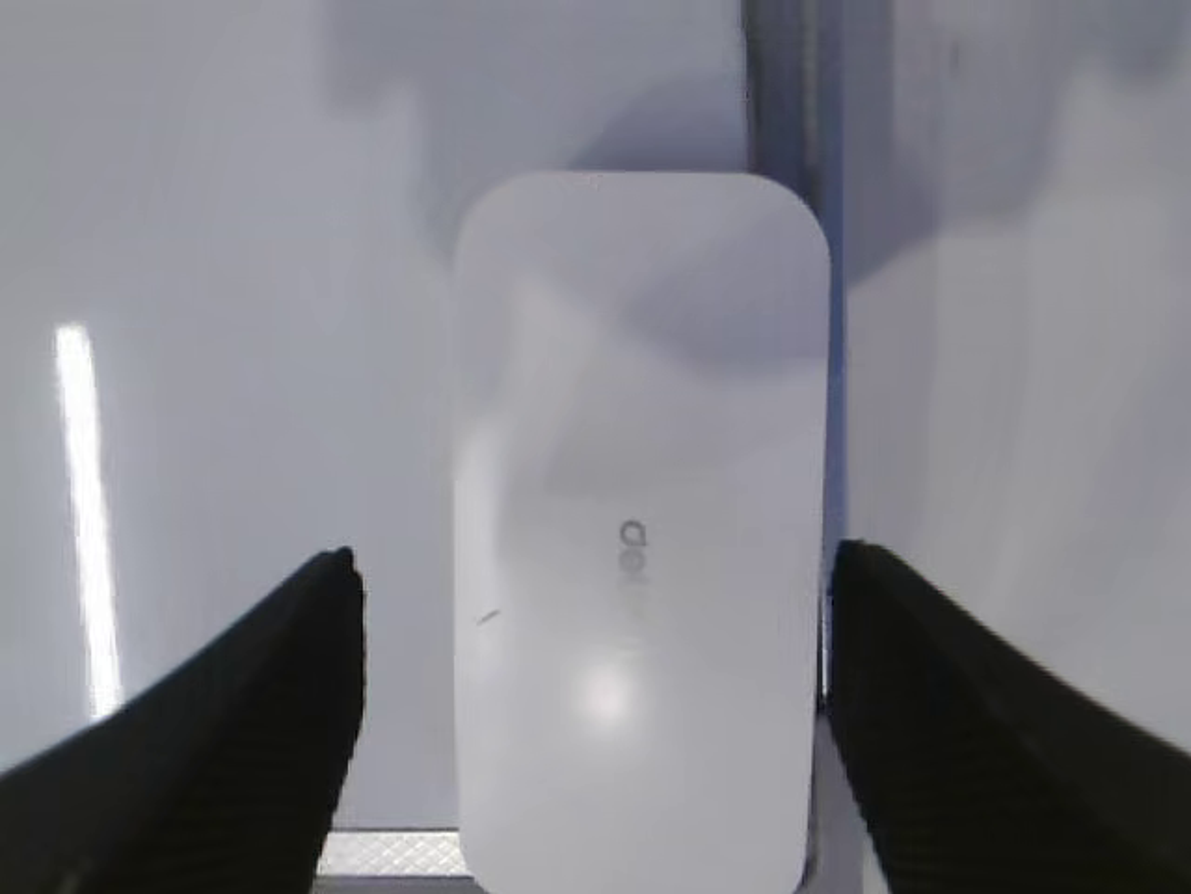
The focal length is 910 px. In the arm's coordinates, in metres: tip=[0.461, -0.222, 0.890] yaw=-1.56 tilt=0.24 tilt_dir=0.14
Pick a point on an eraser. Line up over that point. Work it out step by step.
Eraser: pixel (642, 524)
Going straight down, the gripper lands at: (592, 535)
Offset right in the image ≈ 0.008 m
Offset up in the image ≈ 0.002 m
Image right, in the arm's axes = (cos(yaw), sin(yaw)) = (cos(-1.56), sin(-1.56)) = (0.011, -1.000)
Image up, in the arm's axes = (-sin(yaw), cos(yaw)) = (1.000, 0.011)
Move = offset right · image right + offset up · image up = 0.008 · (0.011, -1.000) + 0.002 · (1.000, 0.011) = (0.002, -0.008) m
New position = tip + move = (0.461, -0.222) + (0.002, -0.008) = (0.463, -0.230) m
Distance to move = √(0.002² + (-0.008)²) = 0.008 m
Already lined up (within 0.02 m)? 0.008 < 0.02, so yes
